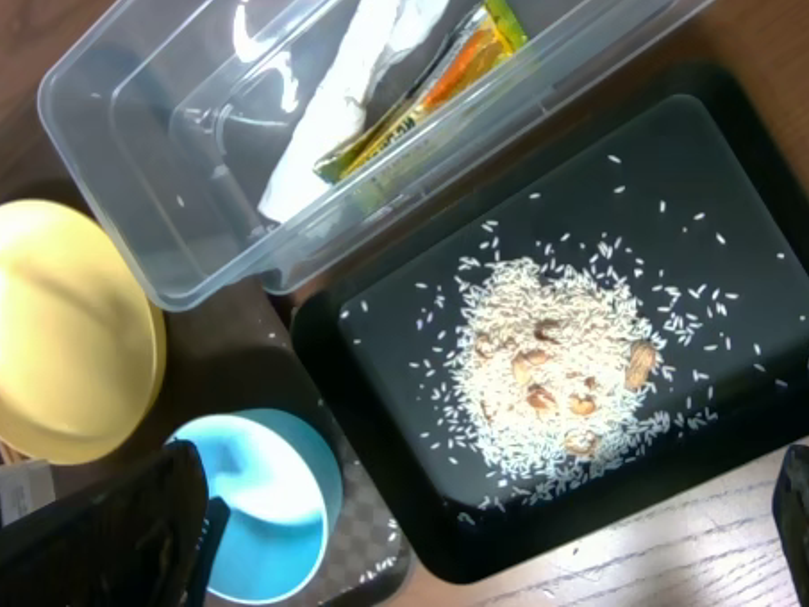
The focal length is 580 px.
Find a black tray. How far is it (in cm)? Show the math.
Position in the image: (679, 145)
Opposite edges: (496, 181), (681, 490)
Span in pixels = sqrt((681 - 496)^2 + (490 - 181)^2) = 360 px
Actual span ≈ 19.8 cm
Depth = focal length * actual span / span in pixels = 580 * 19.8 / 360 = 31.9 cm
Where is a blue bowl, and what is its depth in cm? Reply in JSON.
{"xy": [295, 506], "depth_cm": 38.7}
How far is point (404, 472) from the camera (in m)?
0.359
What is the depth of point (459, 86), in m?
0.312
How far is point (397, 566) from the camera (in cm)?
37.8
